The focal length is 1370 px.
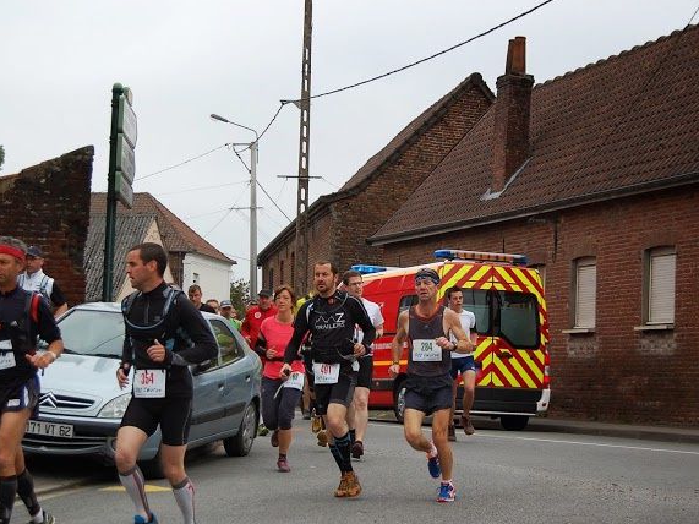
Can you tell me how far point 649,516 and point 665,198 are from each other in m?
16.5

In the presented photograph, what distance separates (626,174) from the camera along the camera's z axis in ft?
89.0

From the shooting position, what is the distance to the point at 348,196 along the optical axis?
4539 centimetres

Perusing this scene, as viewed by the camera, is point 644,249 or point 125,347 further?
point 644,249

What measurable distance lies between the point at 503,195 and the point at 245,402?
1927 centimetres

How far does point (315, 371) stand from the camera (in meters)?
11.2

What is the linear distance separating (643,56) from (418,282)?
2183cm

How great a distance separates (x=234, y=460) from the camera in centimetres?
1410

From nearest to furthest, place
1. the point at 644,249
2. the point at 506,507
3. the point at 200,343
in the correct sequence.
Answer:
1. the point at 200,343
2. the point at 506,507
3. the point at 644,249

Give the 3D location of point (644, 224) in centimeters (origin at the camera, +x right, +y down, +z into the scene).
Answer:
(560, -71, 2608)

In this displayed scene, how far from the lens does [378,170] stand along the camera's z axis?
45.5 metres

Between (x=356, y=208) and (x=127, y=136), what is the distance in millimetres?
30598

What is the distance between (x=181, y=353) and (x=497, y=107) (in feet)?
87.9

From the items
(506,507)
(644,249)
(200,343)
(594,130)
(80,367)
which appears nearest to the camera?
(200,343)

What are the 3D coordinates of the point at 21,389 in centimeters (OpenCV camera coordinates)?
(-194, 76, 805)

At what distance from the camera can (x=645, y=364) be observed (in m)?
25.8

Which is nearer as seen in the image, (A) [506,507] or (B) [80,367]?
(A) [506,507]

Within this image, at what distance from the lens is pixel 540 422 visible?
25.7 m

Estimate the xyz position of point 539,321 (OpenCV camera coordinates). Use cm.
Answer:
(316, 99, 2286)

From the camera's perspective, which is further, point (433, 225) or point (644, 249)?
point (433, 225)

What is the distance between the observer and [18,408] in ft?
26.3

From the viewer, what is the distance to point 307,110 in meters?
35.1

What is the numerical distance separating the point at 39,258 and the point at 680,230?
14.4 metres
